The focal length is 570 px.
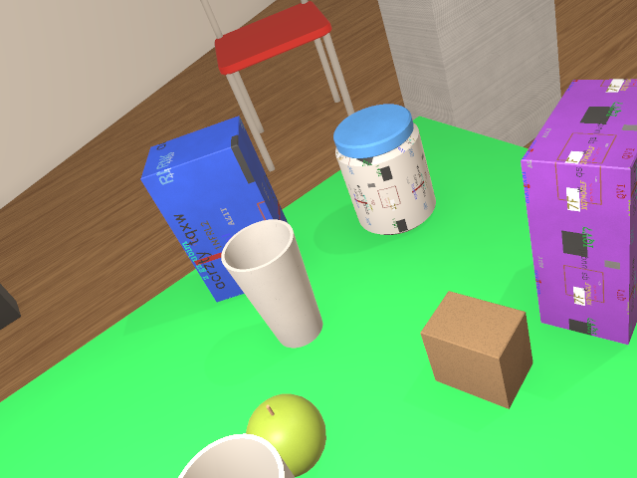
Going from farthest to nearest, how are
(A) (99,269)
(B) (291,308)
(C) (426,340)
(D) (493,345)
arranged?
(A) (99,269) > (B) (291,308) > (C) (426,340) > (D) (493,345)

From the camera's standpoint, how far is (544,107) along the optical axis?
1872 millimetres

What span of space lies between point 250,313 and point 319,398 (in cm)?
14.2

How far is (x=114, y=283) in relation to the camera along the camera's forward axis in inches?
81.12

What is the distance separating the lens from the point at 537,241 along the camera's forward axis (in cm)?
40.3

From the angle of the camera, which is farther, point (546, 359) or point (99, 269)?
point (99, 269)

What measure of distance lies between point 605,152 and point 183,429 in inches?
15.48

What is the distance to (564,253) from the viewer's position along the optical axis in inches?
15.58

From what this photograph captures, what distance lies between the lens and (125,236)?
2297 millimetres

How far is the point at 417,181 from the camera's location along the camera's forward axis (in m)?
0.568

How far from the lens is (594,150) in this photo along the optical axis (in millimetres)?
348

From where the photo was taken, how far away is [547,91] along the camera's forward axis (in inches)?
72.82

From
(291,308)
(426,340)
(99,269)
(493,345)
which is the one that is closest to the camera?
(493,345)

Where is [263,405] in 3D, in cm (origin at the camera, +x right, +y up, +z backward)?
(-4.1, -12.3, -41.9)

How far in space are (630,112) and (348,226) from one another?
12.91 inches

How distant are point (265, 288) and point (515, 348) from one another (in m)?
0.197

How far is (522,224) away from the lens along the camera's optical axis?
55.3 cm

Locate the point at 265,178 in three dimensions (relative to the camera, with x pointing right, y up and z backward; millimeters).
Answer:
(-54, 62, -582)

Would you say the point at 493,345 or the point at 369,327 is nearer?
the point at 493,345

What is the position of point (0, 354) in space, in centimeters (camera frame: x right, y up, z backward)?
(-109.2, -39.5, -195.4)

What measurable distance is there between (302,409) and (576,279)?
21.7 centimetres

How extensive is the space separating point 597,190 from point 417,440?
21.4 cm

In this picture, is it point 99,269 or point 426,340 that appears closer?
point 426,340
